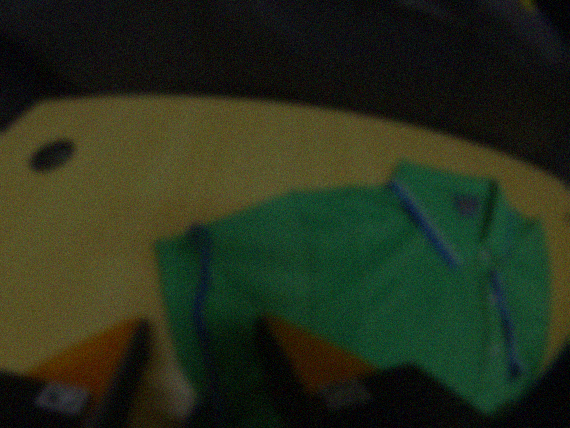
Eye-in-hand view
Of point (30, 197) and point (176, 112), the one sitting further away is point (176, 112).
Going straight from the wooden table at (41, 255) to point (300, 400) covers 194 mm.
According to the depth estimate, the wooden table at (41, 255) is 142 mm from the camera.
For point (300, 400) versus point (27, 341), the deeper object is point (27, 341).
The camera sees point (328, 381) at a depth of 86 mm.
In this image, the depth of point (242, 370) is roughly 128 mm.
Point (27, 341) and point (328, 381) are 175 mm apart.
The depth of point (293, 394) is 86 mm.
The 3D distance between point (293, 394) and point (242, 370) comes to 53 mm.
